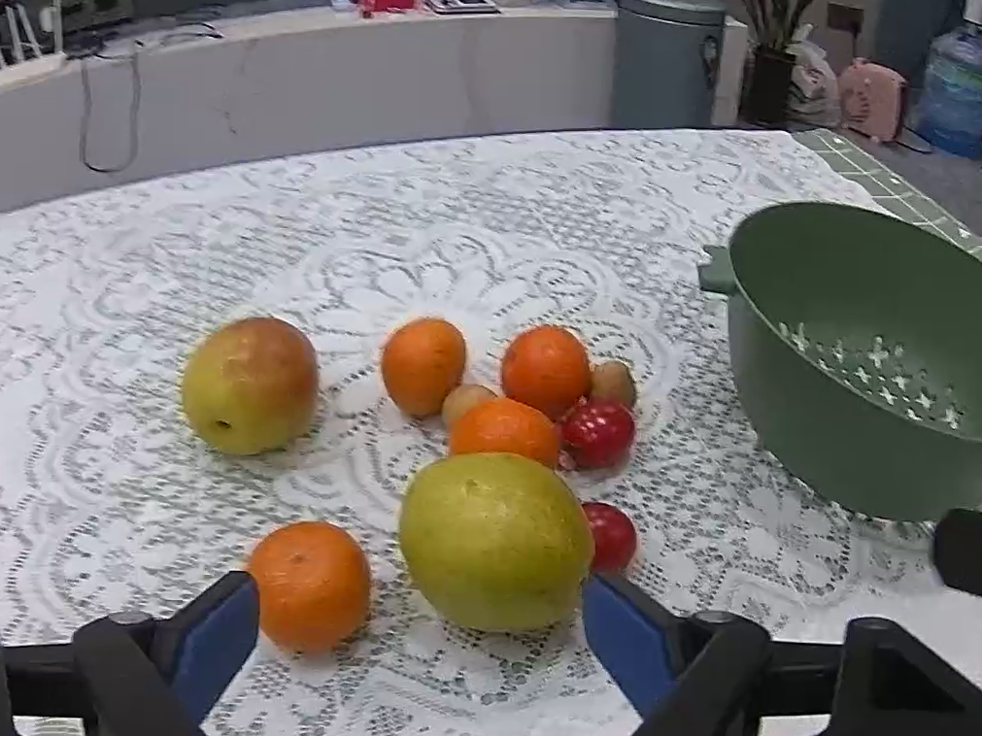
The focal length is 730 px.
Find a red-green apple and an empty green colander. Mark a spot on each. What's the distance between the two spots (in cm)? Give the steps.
Red-green apple: pixel (251, 397), depth ≈ 30.4 cm
Empty green colander: pixel (890, 372), depth ≈ 36.8 cm
Gap in the image plane ≈ 35.4 cm
Depth gap = 36.8 − 30.4 = 6.4 cm
Total distance = √(gap in the image plane² + depth gap²) = √(35.4² + 6.4²) = 36.0 cm
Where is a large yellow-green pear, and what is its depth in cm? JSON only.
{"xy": [495, 543], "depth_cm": 23.3}
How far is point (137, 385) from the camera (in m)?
0.38
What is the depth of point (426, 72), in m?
1.54
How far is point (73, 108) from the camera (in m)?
1.40
